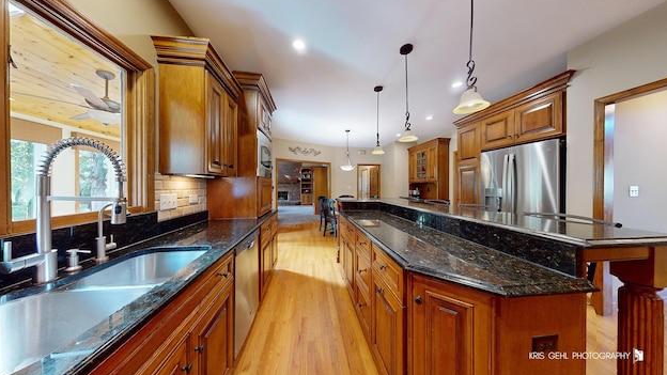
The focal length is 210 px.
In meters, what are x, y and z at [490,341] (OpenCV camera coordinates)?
(0.58, 0.57, 0.78)

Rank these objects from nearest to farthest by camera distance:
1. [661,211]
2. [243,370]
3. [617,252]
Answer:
1. [617,252]
2. [243,370]
3. [661,211]

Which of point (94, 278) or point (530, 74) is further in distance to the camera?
point (530, 74)

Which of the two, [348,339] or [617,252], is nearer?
[617,252]

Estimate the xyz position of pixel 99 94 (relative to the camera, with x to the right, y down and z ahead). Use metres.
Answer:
(-1.49, -0.59, 1.29)

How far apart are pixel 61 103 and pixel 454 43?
3014 mm

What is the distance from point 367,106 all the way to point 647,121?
127 inches

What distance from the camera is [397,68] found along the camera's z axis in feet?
8.21

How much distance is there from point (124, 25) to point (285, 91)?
6.36 ft

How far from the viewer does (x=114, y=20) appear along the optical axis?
1.24 meters

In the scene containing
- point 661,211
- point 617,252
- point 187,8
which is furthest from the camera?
point 661,211

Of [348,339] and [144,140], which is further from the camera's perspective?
[348,339]

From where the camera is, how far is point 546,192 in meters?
2.35

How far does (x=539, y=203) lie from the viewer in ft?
7.93

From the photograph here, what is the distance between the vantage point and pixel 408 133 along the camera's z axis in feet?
9.73

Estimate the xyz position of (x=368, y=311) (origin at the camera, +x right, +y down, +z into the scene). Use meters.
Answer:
(0.26, 0.94, 1.57)

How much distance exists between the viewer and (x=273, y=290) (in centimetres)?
244

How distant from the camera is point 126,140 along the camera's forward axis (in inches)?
55.1

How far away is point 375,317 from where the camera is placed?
1.40 metres

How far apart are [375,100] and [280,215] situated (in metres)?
6.11

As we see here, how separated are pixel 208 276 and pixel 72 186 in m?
0.98

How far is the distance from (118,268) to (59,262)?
0.21 metres

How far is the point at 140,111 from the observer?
143 centimetres
